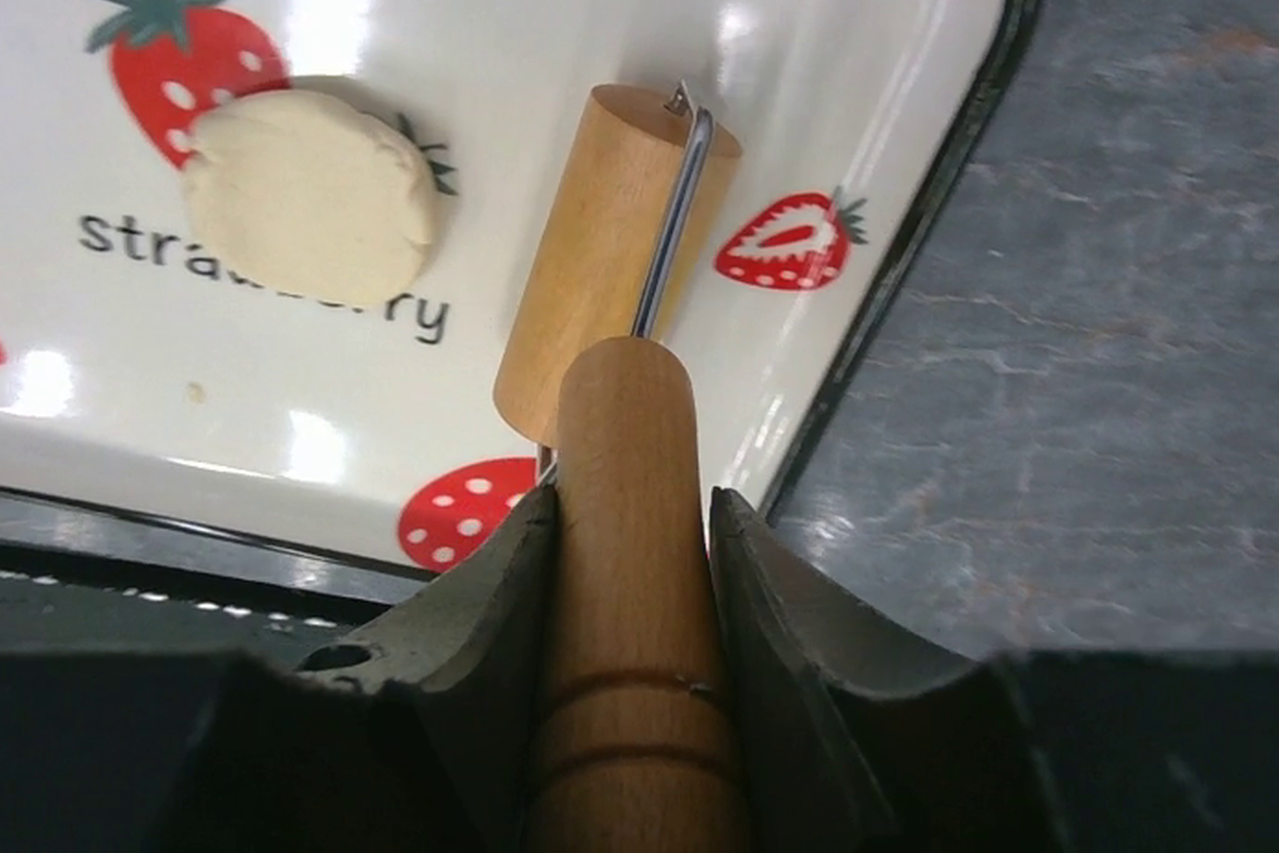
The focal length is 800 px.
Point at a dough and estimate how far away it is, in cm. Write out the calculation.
Pixel: (306, 179)
Opposite edges: (184, 164), (433, 223)
Size in the image = √((433 - 184)² + (223 - 164)²) = 256 px
Physical size ≈ 6.8 cm
Distance from the camera = focal length × physical size / size in the image = 800 × 6.8 / 256 = 21.2 cm
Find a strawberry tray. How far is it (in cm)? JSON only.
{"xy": [100, 374], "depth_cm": 26.1}
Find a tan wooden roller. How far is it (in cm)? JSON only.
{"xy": [636, 769], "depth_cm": 9.0}
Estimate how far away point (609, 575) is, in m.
0.113
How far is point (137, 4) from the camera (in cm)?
19.9
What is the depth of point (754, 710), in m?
0.097
